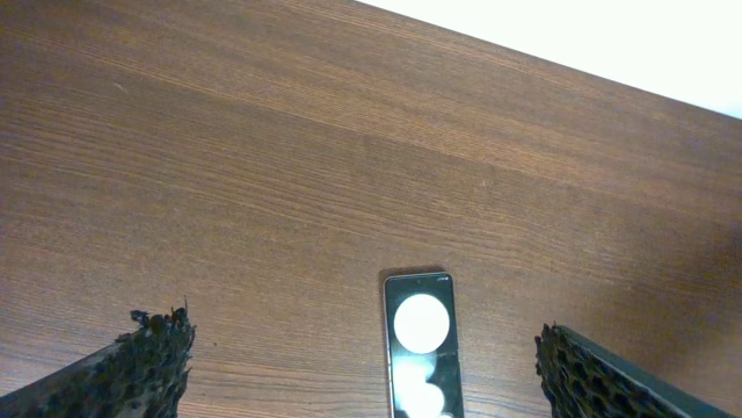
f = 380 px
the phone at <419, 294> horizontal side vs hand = right
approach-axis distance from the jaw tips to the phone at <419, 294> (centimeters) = 22.9
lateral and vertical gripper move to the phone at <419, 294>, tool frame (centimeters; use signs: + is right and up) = (4.7, -16.8)
